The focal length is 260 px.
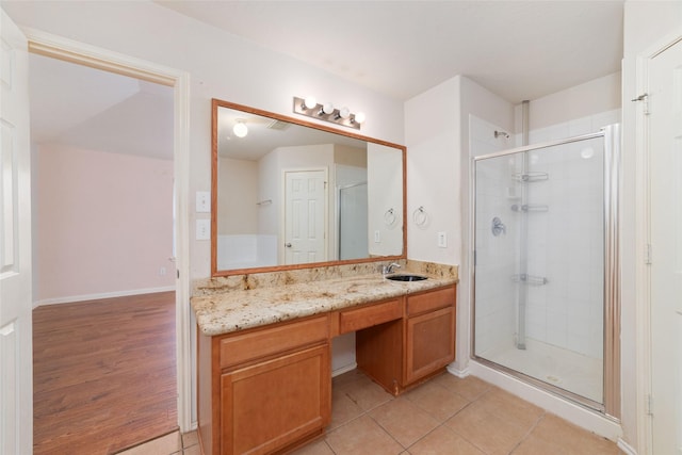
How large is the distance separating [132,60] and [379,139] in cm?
182

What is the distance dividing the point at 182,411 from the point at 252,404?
69cm

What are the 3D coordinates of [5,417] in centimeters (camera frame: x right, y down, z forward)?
(-129, 73, 101)

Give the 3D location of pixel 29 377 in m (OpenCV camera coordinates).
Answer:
(-1.40, 0.68, 1.18)

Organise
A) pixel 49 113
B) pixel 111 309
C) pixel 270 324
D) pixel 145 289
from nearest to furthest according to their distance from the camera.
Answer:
pixel 270 324 < pixel 49 113 < pixel 111 309 < pixel 145 289

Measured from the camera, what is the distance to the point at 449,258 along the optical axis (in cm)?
225

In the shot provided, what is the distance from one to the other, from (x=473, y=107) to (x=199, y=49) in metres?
2.15

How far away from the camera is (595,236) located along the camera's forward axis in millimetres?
2176

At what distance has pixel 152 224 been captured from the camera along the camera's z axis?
476 centimetres

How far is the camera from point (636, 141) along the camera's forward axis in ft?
4.44

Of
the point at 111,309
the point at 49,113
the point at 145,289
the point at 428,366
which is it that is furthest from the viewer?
the point at 145,289

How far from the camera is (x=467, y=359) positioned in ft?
7.36

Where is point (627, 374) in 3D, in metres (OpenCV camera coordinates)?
(1.55, 0.80, 1.42)

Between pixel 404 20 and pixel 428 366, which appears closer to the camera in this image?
pixel 404 20

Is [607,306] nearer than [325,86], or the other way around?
[607,306]

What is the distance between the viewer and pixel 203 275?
1610mm

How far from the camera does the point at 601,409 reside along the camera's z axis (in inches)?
61.4

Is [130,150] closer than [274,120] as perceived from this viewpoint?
No

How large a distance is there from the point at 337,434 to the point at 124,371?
6.32ft

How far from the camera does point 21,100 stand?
1.14m

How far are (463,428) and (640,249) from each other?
4.56ft

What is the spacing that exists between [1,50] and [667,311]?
10.0 feet

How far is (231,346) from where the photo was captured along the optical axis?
1.18m
